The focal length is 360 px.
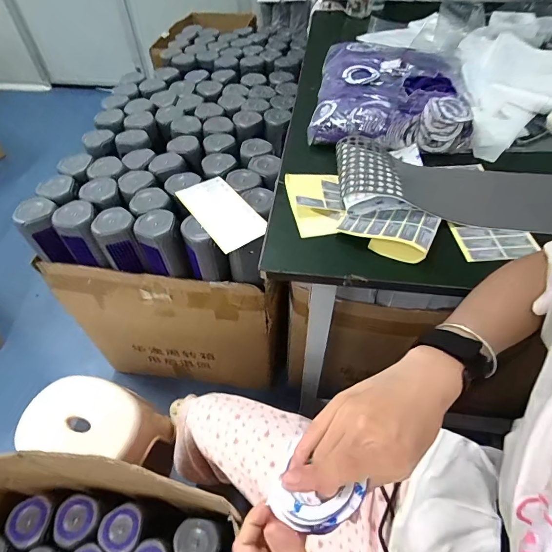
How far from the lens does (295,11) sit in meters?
1.776

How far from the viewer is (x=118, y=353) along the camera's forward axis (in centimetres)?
106.4

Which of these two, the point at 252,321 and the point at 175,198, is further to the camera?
the point at 252,321

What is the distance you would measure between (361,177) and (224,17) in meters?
2.062

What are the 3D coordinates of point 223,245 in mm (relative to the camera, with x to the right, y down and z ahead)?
(-96, -56, 669)

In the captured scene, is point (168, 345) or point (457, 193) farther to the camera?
point (168, 345)

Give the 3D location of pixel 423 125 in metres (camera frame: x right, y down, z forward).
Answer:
(0.246, -0.251, 0.608)

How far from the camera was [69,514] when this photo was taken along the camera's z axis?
0.653 meters

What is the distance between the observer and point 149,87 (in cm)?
110.5

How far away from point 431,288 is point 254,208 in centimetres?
39.0

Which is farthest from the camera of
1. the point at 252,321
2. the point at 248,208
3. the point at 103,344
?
the point at 103,344

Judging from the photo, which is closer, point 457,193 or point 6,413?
point 457,193

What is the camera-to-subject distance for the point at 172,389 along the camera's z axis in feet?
3.897

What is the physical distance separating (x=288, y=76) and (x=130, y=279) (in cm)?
82.6

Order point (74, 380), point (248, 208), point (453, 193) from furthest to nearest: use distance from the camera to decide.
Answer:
point (74, 380) → point (248, 208) → point (453, 193)

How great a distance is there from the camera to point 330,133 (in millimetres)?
645

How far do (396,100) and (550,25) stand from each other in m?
0.800

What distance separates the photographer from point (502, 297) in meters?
0.350

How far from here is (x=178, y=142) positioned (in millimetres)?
900

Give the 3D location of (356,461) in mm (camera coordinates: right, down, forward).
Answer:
(49, 113, 223)

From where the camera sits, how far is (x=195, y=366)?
106.3cm

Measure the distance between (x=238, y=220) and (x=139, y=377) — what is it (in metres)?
0.738

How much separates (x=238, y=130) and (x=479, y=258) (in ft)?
2.342
